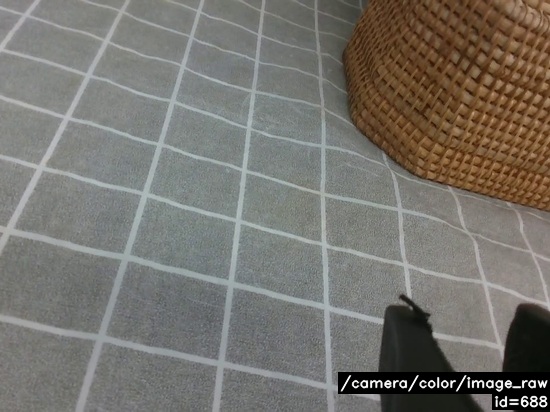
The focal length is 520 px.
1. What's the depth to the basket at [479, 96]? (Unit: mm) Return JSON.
{"value_mm": 313}
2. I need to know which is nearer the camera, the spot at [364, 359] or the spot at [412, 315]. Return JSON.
{"value": "spot at [412, 315]"}
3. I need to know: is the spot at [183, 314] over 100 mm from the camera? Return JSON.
{"value": true}
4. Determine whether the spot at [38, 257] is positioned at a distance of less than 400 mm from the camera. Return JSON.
{"value": true}
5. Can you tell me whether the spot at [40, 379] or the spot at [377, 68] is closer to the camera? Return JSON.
{"value": "spot at [40, 379]"}
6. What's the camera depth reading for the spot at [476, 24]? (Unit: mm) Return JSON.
{"value_mm": 293}
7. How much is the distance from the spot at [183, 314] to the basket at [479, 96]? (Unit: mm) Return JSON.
{"value_mm": 217}
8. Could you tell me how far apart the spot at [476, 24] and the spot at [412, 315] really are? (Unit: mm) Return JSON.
{"value_mm": 238}
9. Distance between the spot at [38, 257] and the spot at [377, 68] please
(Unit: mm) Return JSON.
{"value_mm": 249}
